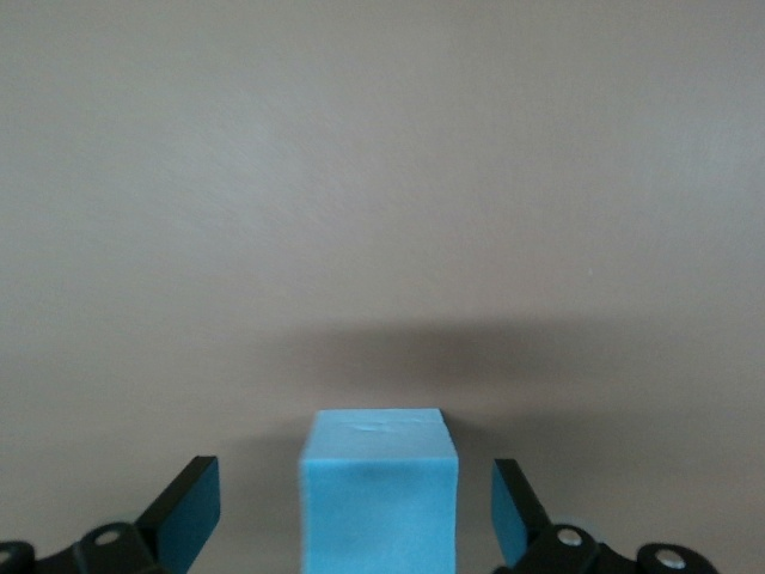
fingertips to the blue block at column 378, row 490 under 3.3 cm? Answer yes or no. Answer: yes
